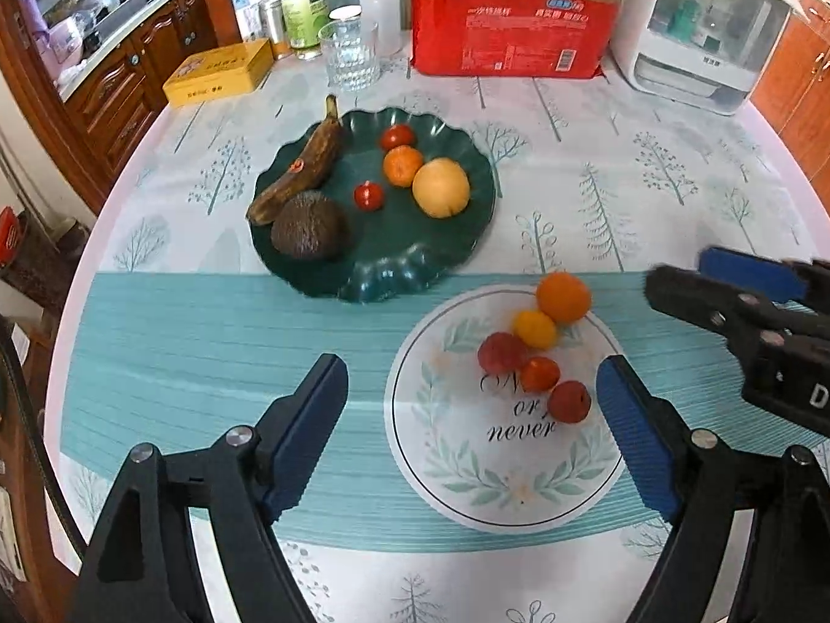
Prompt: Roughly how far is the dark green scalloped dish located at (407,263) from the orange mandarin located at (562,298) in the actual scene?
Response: ~13.2 cm

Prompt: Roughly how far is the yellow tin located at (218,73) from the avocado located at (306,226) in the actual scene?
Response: ~38.7 cm

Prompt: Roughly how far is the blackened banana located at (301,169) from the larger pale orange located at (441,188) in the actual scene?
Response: ~14.1 cm

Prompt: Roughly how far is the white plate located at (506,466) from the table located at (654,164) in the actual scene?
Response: ~38.5 cm

